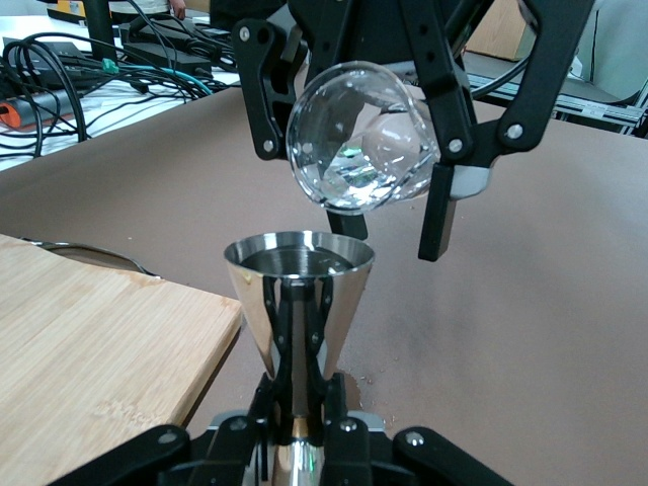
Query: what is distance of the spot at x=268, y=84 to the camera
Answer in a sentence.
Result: The camera is separated from the spot at x=268, y=84 by 19.1 cm.
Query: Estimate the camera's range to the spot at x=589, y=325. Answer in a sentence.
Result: In this image, the depth of the spot at x=589, y=325 is roughly 32.3 cm.
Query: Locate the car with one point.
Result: No car in view, so I can't say.
